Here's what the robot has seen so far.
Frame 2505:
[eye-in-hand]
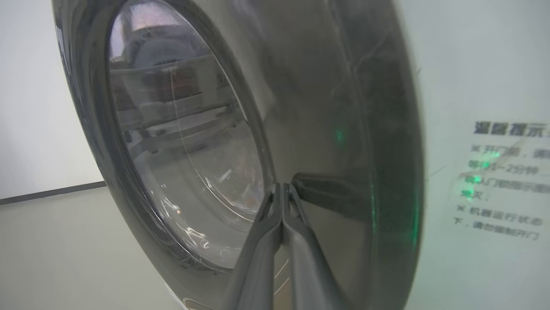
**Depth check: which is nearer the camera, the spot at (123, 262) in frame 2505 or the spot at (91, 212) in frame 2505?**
the spot at (123, 262) in frame 2505

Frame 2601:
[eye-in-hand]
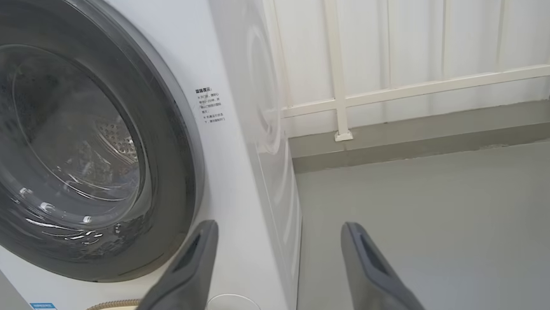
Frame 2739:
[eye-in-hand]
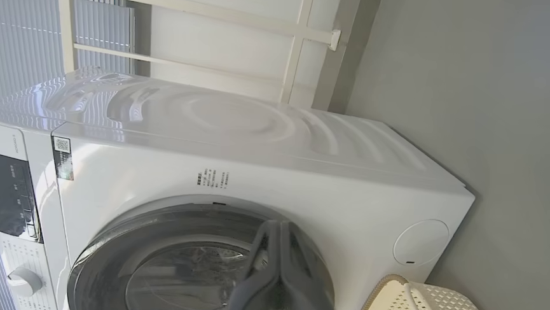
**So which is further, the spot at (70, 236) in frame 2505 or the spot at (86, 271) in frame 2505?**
the spot at (70, 236) in frame 2505

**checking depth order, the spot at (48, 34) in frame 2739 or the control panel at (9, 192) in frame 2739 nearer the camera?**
the control panel at (9, 192) in frame 2739

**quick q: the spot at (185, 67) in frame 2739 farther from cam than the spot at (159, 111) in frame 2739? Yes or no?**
yes

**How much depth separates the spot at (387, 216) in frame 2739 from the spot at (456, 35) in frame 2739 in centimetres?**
15.2 cm

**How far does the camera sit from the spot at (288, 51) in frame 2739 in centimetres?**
117.1 cm

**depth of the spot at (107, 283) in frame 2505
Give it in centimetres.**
60.6 cm

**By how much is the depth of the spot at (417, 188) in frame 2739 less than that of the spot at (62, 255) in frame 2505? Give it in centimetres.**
21.1 cm

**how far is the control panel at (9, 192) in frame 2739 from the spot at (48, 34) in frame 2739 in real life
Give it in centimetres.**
84.3 cm

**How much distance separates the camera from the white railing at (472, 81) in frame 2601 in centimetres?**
112.1 cm

